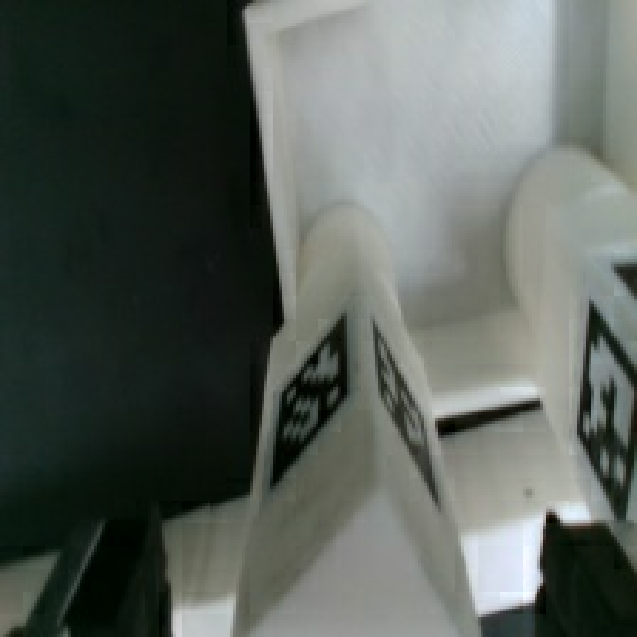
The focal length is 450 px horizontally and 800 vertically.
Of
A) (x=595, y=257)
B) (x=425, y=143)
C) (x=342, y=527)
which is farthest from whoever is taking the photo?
(x=425, y=143)

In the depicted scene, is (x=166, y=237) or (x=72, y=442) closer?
(x=166, y=237)

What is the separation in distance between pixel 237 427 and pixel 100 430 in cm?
5.1

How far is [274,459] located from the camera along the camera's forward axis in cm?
9.4

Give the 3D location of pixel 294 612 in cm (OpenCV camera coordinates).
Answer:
(-0.4, 2.6, 7.0)

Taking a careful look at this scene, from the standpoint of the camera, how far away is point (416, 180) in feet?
0.471

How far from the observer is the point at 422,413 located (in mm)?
107

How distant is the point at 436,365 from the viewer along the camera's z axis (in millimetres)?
150

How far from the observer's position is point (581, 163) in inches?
5.22

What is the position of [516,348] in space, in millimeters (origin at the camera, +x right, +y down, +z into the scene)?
(62, 6, 145)

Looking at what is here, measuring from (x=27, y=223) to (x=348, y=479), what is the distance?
0.434ft

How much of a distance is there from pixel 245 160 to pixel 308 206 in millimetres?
21

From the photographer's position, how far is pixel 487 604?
0.148m

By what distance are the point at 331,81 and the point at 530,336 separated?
0.076m

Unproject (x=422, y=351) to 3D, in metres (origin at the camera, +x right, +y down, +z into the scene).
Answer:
(0.034, 0.007, 0.155)

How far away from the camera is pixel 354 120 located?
13.9 centimetres

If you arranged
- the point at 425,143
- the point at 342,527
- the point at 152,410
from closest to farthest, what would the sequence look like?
the point at 342,527 < the point at 425,143 < the point at 152,410

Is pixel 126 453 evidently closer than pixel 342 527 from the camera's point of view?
No

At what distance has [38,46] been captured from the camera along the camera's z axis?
0.444ft

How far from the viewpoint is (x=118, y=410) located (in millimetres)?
166

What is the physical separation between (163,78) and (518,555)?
139mm

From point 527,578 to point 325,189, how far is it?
96 mm

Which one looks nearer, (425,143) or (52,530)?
(425,143)
